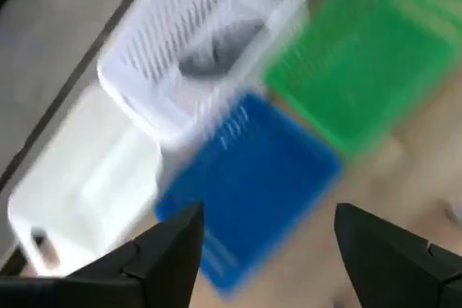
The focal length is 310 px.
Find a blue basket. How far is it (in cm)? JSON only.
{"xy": [263, 169], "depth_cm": 32.2}
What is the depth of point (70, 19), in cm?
188.8
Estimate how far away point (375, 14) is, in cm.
30.0
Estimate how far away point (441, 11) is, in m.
0.255
